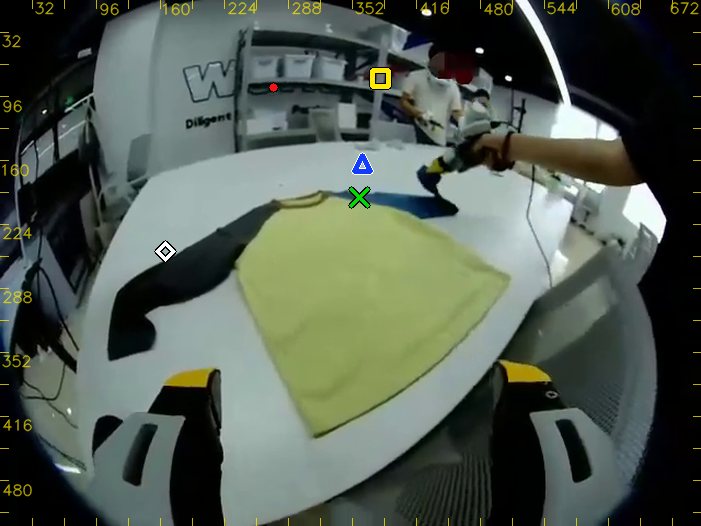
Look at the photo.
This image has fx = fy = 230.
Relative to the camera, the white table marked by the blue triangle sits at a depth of 0.82 m.
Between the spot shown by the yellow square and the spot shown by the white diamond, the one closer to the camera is the spot shown by the white diamond.
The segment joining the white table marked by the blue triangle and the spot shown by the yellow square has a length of 2.11 m.
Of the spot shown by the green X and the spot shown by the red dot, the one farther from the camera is the spot shown by the red dot.
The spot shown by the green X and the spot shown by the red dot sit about 2.54 m from each other.
